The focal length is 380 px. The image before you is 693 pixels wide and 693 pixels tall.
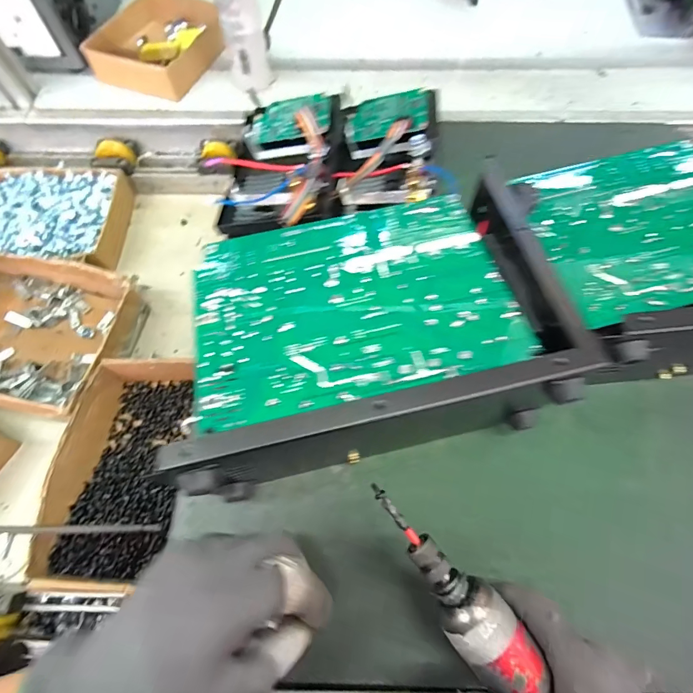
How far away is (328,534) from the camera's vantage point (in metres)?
0.32

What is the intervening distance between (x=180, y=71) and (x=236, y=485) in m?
0.55

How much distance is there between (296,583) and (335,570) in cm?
11.8

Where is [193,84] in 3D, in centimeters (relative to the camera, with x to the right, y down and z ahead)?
(-21.6, -37.0, 54.3)

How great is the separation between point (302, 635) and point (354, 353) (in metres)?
0.17

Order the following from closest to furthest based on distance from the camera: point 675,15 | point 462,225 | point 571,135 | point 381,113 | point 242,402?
point 242,402 < point 462,225 < point 381,113 < point 571,135 < point 675,15

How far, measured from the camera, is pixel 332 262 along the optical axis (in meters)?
0.30

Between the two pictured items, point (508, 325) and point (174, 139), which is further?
point (174, 139)

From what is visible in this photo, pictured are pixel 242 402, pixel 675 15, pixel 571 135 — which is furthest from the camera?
pixel 675 15

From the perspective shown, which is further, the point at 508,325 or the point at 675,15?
the point at 675,15

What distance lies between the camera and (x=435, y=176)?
419 millimetres

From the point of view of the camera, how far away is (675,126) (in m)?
0.51

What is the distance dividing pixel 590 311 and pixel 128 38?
0.71 m

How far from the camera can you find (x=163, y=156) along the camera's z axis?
1.855ft

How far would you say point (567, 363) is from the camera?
0.770 feet

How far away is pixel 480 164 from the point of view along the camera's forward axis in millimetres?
552

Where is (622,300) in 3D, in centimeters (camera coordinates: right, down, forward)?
(23.2, -3.9, 32.4)

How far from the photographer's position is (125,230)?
54.3cm

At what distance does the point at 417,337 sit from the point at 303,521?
17.9 centimetres

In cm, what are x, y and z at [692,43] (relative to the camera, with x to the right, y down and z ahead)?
(53.2, -46.6, 59.1)

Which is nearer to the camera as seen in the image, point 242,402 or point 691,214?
point 242,402

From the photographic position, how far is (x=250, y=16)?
1.556 ft

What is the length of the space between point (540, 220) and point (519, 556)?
0.30 meters
